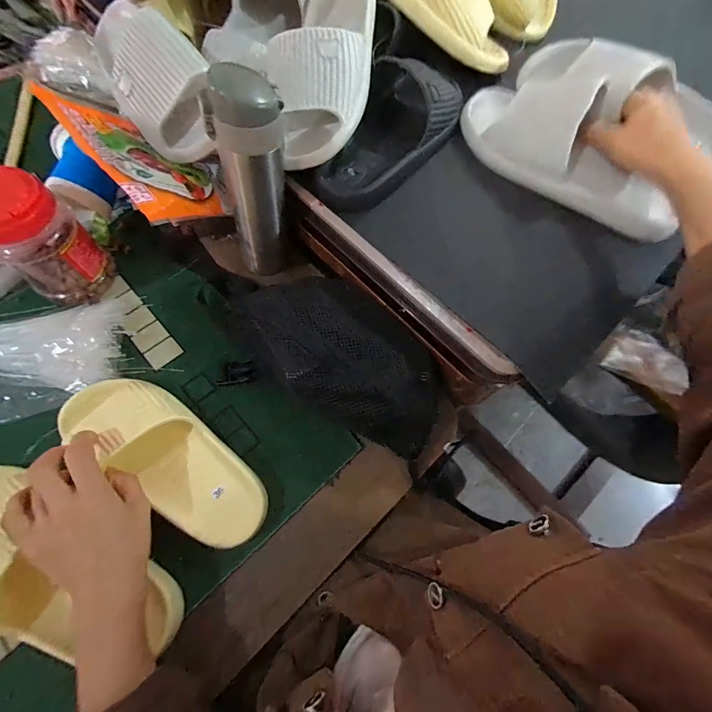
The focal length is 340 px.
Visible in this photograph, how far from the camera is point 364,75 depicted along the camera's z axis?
38.8 centimetres

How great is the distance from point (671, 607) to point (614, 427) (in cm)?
61.7

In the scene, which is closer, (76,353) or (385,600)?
(385,600)

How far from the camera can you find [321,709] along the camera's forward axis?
239 mm

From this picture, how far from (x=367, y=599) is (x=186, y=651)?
0.17 m

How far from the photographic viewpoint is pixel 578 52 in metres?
0.44

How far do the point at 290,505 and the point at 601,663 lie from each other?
28.2 centimetres

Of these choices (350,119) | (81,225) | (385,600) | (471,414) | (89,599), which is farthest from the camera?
(471,414)

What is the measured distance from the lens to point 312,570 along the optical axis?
36.0cm

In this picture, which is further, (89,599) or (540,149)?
(540,149)

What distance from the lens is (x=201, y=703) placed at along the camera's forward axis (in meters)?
0.29

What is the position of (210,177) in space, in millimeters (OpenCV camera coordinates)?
(-175, -216, 416)

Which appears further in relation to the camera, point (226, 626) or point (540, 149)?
point (540, 149)

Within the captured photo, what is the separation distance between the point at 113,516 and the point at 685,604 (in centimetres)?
40.0

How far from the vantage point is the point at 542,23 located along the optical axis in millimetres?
538

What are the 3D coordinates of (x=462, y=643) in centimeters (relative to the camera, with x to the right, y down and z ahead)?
(6.8, 18.4, 22.1)

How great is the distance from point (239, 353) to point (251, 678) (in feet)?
1.05

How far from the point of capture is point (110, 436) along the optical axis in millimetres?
333

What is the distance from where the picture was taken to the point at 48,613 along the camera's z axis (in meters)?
0.30

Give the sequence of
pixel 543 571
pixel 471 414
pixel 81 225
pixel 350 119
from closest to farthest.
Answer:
pixel 543 571 < pixel 350 119 < pixel 81 225 < pixel 471 414

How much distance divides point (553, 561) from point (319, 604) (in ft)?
0.77

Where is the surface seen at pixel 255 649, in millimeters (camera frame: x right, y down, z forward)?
(-95, 276, 325)

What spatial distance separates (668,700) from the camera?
0.495 feet
